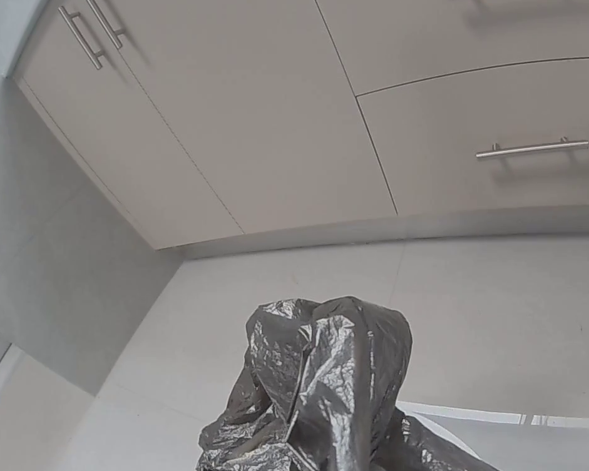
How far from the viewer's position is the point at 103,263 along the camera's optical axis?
888mm

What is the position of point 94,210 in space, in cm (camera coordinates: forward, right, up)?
(88.1, -57.3, 8.7)

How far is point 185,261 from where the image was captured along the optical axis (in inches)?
43.87

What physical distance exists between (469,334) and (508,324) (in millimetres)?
65

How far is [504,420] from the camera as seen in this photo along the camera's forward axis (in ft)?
1.049

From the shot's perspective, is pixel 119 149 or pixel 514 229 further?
pixel 119 149

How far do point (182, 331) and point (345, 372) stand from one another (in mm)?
829

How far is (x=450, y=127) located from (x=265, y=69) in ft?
0.925

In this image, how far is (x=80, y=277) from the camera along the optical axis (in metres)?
0.824

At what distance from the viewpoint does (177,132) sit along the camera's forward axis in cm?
63.6

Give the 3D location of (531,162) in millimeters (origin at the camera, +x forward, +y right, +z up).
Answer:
(390, 331, 118)

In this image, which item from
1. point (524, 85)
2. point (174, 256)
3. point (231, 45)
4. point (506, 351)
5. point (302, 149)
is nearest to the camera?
point (524, 85)

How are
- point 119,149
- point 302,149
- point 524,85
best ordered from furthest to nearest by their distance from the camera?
point 119,149, point 302,149, point 524,85

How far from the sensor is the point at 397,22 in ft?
1.180

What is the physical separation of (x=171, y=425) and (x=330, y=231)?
0.549 m

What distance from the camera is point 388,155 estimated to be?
1.622 feet

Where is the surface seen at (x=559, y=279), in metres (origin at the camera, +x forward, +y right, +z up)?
(0.426, 0.438, -0.057)

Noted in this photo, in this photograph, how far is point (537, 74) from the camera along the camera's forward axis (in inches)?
12.47

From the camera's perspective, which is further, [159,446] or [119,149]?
[119,149]

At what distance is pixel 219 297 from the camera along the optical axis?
2.786ft

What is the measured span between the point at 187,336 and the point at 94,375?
13.00 inches

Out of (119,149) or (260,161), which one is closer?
(260,161)

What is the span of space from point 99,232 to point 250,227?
0.478m
